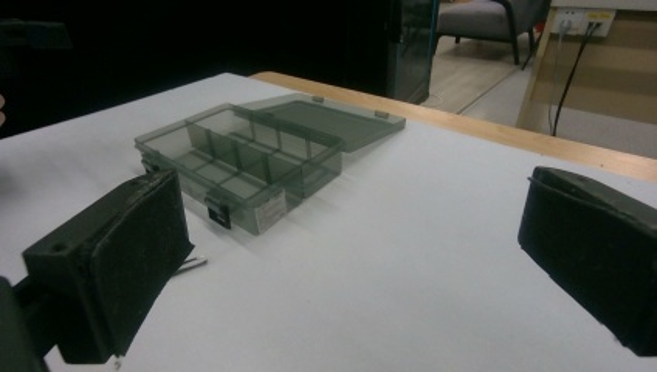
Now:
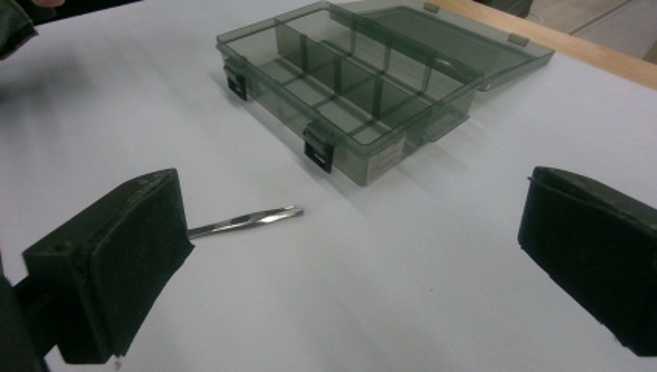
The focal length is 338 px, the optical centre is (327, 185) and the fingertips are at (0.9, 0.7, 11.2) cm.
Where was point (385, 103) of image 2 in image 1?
[274, 171]
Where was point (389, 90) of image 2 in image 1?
[274, 161]
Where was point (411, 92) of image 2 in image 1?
[298, 161]
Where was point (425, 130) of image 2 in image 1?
[303, 185]
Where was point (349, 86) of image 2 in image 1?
[249, 163]
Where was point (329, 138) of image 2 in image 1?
[223, 200]
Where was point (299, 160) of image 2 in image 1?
[206, 224]
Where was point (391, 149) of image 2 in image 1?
[274, 201]
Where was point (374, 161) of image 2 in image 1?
[260, 212]
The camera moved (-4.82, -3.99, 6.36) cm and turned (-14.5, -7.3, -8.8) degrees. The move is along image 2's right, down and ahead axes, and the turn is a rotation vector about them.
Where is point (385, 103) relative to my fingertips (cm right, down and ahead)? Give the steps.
Match in image 1: (274, 171)
Lens distortion: small
Corrected for the turn = (274, 171) rotated by (14.5, 7.3, 8.8) degrees = (326, 78)
Shift in x = 326 - 385 = -59 px
Pixels from centre = 326 - 327 = -1 px
Depth = (focal length × move right - pixels from centre × move ahead) / shift = (338 × (-4.82) - (-1) × 6.36) / (-59) = (-1629.16 - (-6.36)) / (-59) = -1622.8 / (-59) = 27.5 cm
Right of the camera = (x - centre x) × depth / focal length = (385 - 327) × 27.5 / 338 = 4.7 cm
Down from the camera = (y - centre y) × depth / focal length = (103 - 185) × 27.5 / 338 = -6.7 cm
From the fingertips = (right, down, depth) - fingertips = (4.7, -6.7, 27.5) - (0.9, 0.7, 11.2) = (3.8, -7.4, 16.3) cm
Would closing now pinch that exact spot? no
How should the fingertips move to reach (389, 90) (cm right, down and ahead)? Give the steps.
Match in image 1: (274, 161)
Lens distortion: small
Corrected for the turn = (274, 161) rotated by (14.5, 7.3, 8.8) degrees = (327, 68)
Shift in x = 327 - 389 = -62 px
Pixels from centre = 327 - 327 = 0 px
Depth = (focal length × move right - pixels from centre × move ahead) / shift = (338 × (-4.82) - 0 × 6.36) / (-62) = (-1629.16 - 0) / (-62) = -1629.16 / (-62) = 26.3 cm
Right of the camera = (x - centre x) × depth / focal length = (389 - 327) × 26.3 / 338 = 4.8 cm
Down from the camera = (y - centre y) × depth / focal length = (90 - 185) × 26.3 / 338 = -7.4 cm
From the fingertips = (right, down, depth) - fingertips = (4.8, -7.4, 26.3) - (0.9, 0.7, 11.2) = (3.9, -8.1, 15.1) cm
Would closing now pinch that exact spot? no
